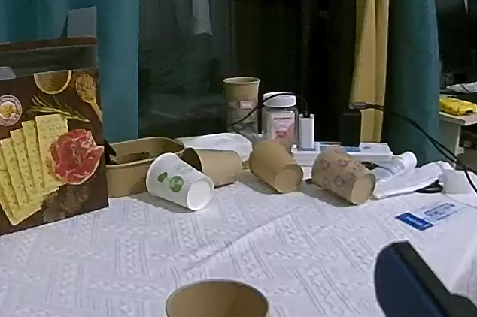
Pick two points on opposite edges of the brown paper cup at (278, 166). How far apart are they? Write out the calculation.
Actual size: about 9.6 cm
Edges: (253, 149), (300, 182)
Size in pixels = sqrt((300 - 253)^2 + (182 - 149)^2) = 57 px
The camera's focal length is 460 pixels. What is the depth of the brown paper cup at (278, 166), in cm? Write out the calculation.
Distance from the camera = focal length * actual size / size in pixels = 460 * 9.6 / 57 = 77.5 cm
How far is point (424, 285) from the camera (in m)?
0.087
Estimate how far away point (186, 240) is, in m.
0.584
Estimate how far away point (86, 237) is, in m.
0.593
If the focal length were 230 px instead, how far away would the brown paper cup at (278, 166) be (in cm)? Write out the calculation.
Distance from the camera = focal length * actual size / size in pixels = 230 * 9.6 / 57 = 38.7 cm
